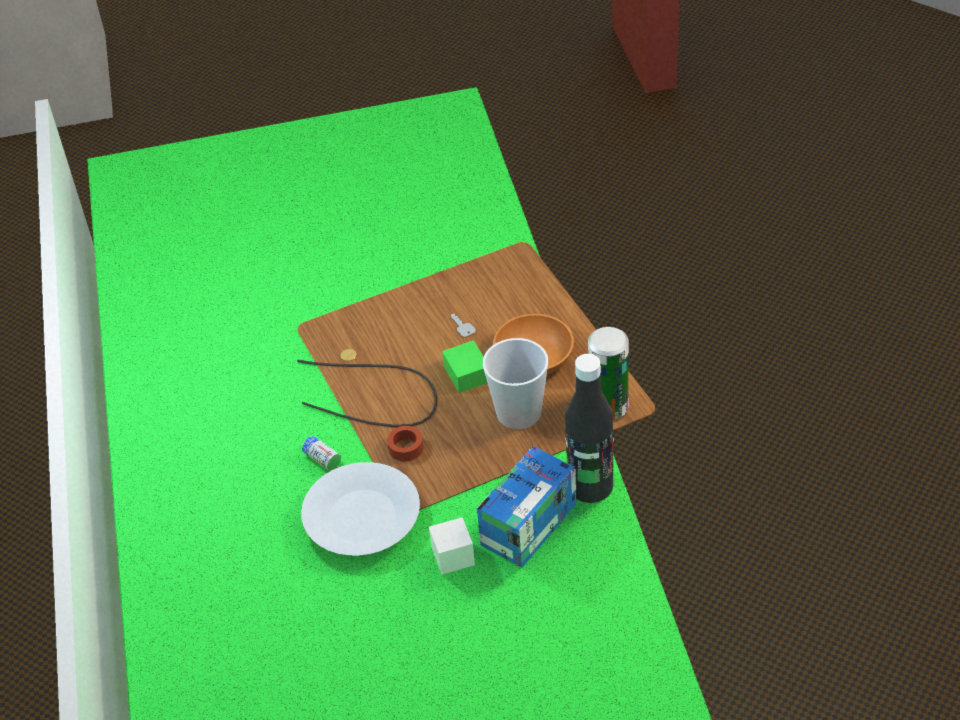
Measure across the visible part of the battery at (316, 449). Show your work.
Physical size: about 5.4 cm
Endpoints: (305, 441), (337, 464)
Size in pixels = sqrt((337 - 305)^2 + (464 - 441)^2) = 39 px
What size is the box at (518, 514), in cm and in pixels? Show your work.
Physical size: about 14.5 cm
Endpoints: (489, 549), (564, 462)
Size in pixels = sqrt((564 - 489)^2 + (549 - 462)^2) = 115 px
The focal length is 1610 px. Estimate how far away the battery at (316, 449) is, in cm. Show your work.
Distance = focal length * physical size / size in pixels = 1610 * 5.4 / 39 = 222.9 cm
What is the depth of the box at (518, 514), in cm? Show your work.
Distance = focal length * physical size / size in pixels = 1610 * 14.5 / 115 = 203.0 cm
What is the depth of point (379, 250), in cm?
245.1
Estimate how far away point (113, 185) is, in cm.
260.3
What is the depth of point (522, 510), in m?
1.983
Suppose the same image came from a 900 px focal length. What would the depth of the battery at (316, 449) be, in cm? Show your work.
Distance = focal length * physical size / size in pixels = 900 * 5.4 / 39 = 124.6 cm
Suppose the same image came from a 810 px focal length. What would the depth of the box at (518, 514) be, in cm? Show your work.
Distance = focal length * physical size / size in pixels = 810 * 14.5 / 115 = 102.1 cm
